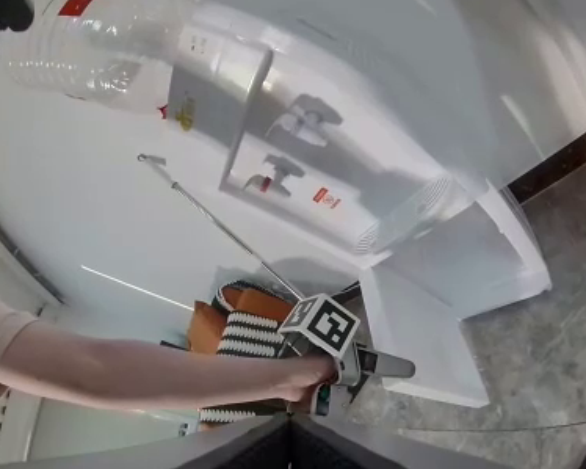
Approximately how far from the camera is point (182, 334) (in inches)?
100.88

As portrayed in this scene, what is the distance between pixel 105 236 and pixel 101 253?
0.925ft

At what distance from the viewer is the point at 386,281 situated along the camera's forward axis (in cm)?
50.1

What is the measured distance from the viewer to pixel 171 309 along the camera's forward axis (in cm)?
190.6

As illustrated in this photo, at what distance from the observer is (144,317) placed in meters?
2.292

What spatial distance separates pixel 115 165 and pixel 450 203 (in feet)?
3.378

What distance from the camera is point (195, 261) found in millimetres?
1209

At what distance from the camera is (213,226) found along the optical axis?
97.5 centimetres

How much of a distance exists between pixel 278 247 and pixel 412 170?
71.0 cm

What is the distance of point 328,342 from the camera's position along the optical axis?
26.2cm

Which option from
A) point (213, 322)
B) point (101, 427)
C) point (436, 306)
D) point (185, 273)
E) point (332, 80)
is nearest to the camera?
point (332, 80)

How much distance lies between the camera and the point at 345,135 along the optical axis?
34.3cm

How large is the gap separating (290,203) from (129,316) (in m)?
2.886

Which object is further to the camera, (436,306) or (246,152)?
(436,306)

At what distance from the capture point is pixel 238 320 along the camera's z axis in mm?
982

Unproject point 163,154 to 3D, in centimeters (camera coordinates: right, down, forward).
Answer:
(-41.6, -27.9, 73.9)

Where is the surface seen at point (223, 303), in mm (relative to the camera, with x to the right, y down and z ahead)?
(-357, 340, 1134)

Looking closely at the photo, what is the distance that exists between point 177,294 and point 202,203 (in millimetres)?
1036

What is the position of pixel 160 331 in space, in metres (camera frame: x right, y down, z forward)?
(-1.740, 1.183, 2.635)

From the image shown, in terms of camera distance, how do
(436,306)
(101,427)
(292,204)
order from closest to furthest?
(292,204), (436,306), (101,427)

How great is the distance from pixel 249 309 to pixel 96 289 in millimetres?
1961
